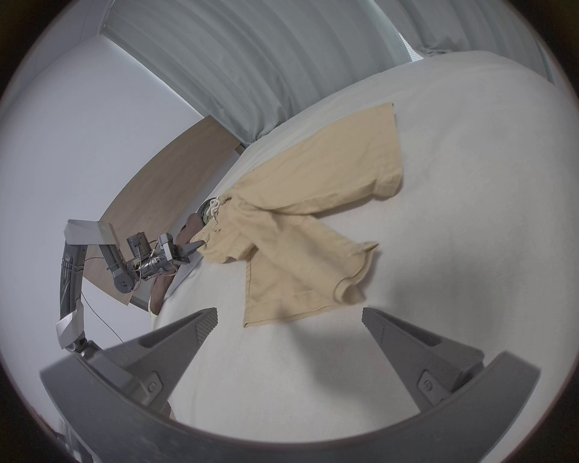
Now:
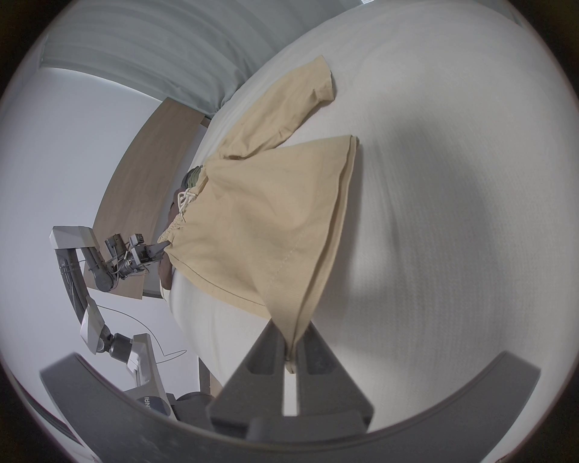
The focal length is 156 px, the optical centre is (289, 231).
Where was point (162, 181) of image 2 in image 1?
[182, 196]
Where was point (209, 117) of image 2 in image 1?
[244, 145]
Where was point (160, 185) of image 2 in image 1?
[180, 199]
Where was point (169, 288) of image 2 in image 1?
[157, 312]
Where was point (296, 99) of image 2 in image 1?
[347, 171]
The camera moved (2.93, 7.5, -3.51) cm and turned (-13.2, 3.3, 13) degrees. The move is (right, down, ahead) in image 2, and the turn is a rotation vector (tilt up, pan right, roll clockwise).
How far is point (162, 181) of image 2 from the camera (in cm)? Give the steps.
Match in image 1: (182, 196)
Lens distortion: too large to triangulate
Estimated depth ≈ 83.5 cm
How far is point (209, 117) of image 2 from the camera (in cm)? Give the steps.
Match in image 1: (244, 145)
Lens distortion: too large to triangulate
Estimated depth ≈ 110.1 cm
